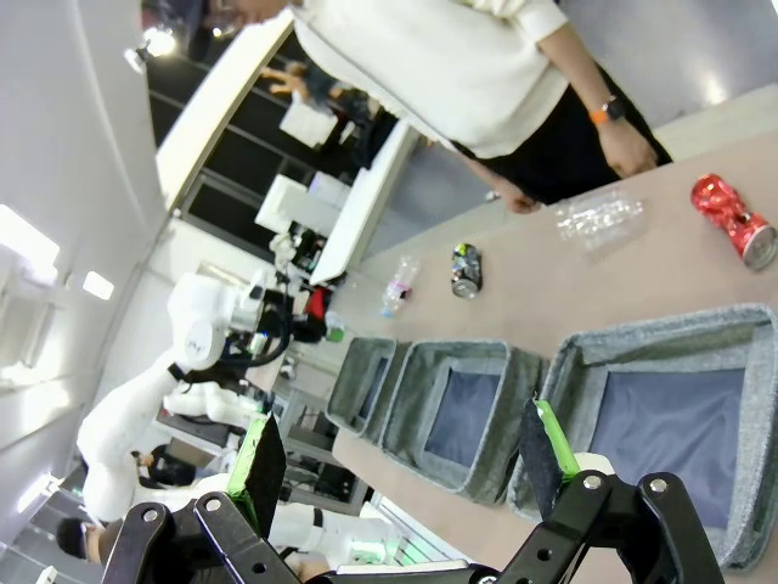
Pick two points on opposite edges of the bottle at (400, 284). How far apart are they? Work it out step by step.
Actual size ≈ 17.1 cm
Opposite edges: (385, 316), (413, 258)
Size in pixels = √((413 - 385)² + (316 - 258)²) = 64 px
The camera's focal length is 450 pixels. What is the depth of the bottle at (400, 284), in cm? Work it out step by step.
Distance from the camera = focal length · actual size / size in pixels = 450 · 17.1 / 64 = 120.2 cm
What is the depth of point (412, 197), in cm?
424.1
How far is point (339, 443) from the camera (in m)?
1.155
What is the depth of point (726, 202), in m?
0.379
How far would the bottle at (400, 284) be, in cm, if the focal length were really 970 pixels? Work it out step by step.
Distance from the camera = focal length · actual size / size in pixels = 970 · 17.1 / 64 = 259.2 cm
